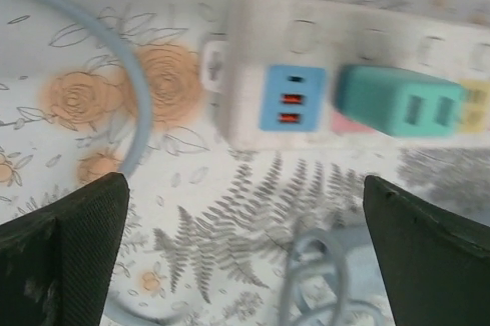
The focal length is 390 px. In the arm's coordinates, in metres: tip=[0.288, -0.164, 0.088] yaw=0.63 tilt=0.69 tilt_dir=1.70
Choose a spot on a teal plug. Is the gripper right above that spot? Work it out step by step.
Teal plug: pixel (401, 102)
Where the gripper would land: (193, 131)
Error right in the image ≈ 0.072 m
Error up in the image ≈ 0.026 m
Image right, in the arm's axes = (cos(yaw), sin(yaw)) = (cos(0.63), sin(0.63)) = (0.808, 0.589)
Image up, in the arm's axes = (-sin(yaw), cos(yaw)) = (-0.589, 0.808)
Move = error right × image right + error up × image up = 0.072 × (0.808, 0.589) + 0.026 × (-0.589, 0.808) = (0.043, 0.063) m
Target = tip + move = (0.288, -0.164) + (0.043, 0.063) = (0.331, -0.101) m
Distance to move = √(0.043² + 0.063²) = 0.076 m
Lined up (within 0.02 m)? 0.076 ≥ 0.02, so no
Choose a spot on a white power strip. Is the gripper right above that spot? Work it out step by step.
White power strip: pixel (277, 29)
Where the gripper would land: (193, 131)
Error right in the image ≈ 0.034 m
Error up in the image ≈ 0.055 m
Image right, in the arm's axes = (cos(yaw), sin(yaw)) = (cos(0.63), sin(0.63)) = (0.808, 0.589)
Image up, in the arm's axes = (-sin(yaw), cos(yaw)) = (-0.589, 0.808)
Move = error right × image right + error up × image up = 0.034 × (0.808, 0.589) + 0.055 × (-0.589, 0.808) = (-0.005, 0.064) m
Target = tip + move = (0.288, -0.164) + (-0.005, 0.064) = (0.283, -0.100) m
Distance to move = √((-0.005)² + 0.064²) = 0.064 m
Lined up (within 0.02 m)? 0.064 ≥ 0.02, so no
